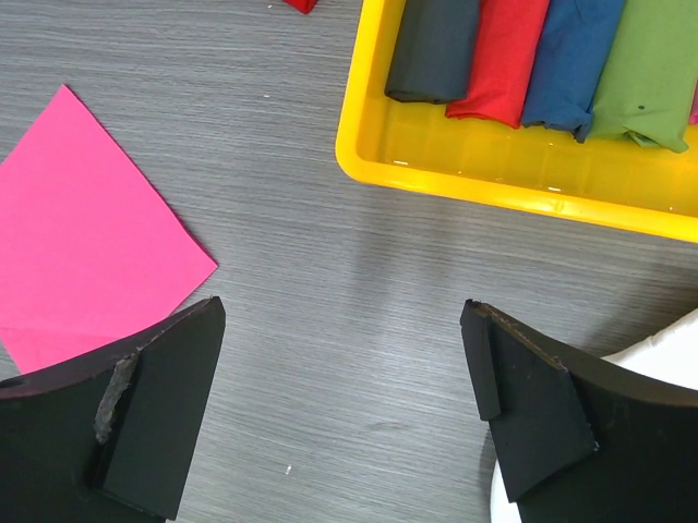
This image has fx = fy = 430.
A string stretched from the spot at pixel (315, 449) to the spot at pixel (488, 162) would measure 9.5 in.
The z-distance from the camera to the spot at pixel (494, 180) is 11.1 in.
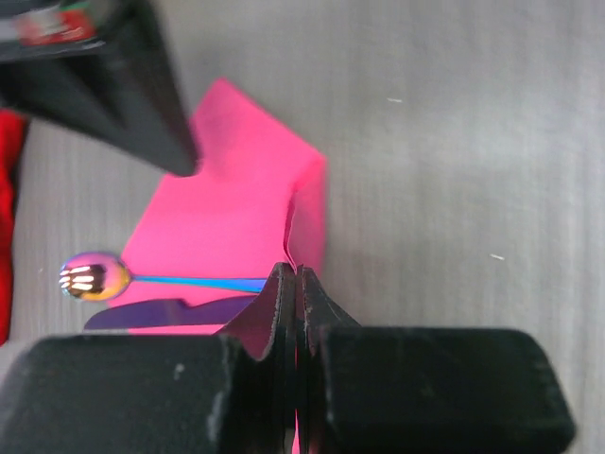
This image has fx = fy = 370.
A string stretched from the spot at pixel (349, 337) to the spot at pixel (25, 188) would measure 16.5 in.
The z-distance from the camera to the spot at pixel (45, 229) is 13.2 in.
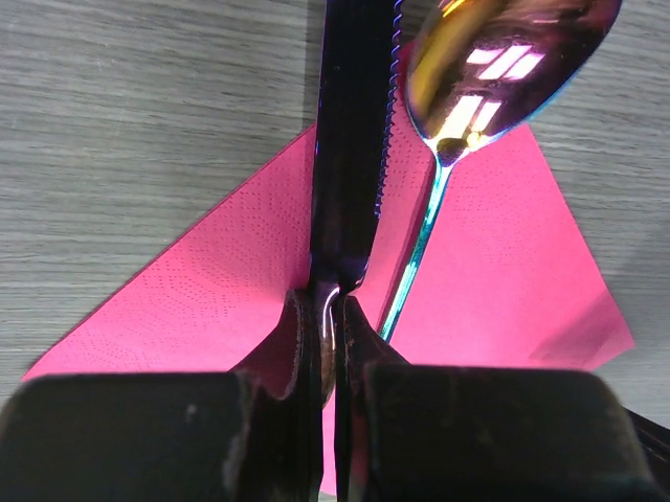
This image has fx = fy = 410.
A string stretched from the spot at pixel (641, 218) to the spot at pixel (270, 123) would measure 5.4 in.
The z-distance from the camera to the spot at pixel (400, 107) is 4.3 in.
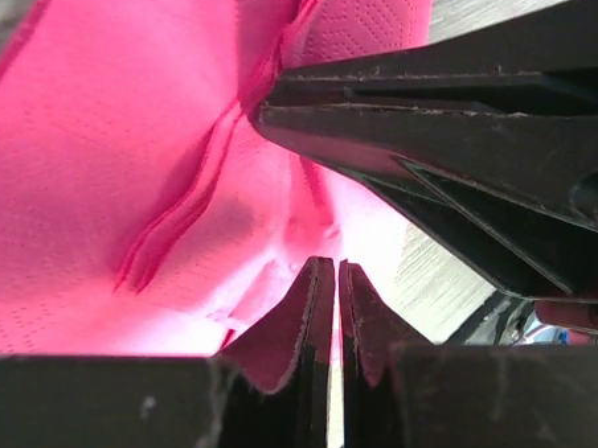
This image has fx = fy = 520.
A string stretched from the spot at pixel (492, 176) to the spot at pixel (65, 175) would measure 3.1 in.
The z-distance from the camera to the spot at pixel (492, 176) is 3.2 in.
